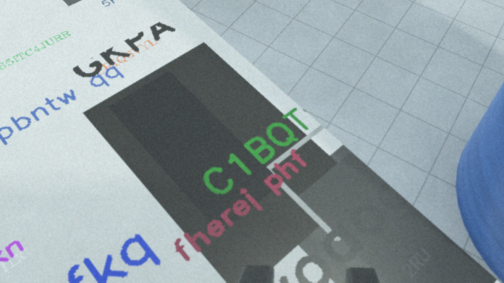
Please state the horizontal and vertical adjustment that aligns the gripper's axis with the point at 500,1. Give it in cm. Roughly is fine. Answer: 7 to the right, 5 up
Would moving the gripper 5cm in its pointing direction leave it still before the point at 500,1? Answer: yep
